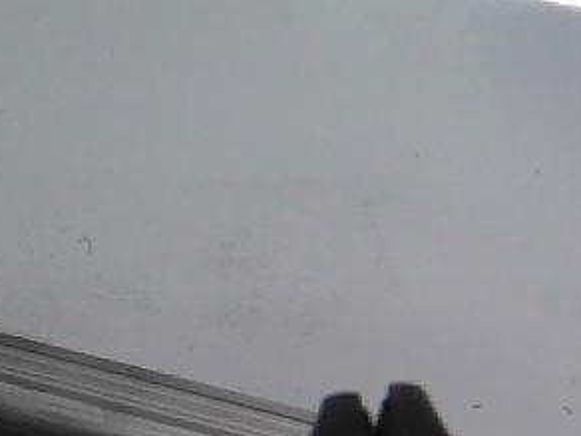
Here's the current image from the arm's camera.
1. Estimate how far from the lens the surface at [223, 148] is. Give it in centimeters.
Approx. 25.3cm.
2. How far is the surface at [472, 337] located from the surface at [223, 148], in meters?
Approx. 0.080m.
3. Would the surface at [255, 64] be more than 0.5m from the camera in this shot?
No.
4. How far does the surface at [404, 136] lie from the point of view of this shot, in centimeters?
Approx. 24.9cm.
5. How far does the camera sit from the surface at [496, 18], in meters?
Approx. 0.256m.
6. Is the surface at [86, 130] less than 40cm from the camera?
Yes.
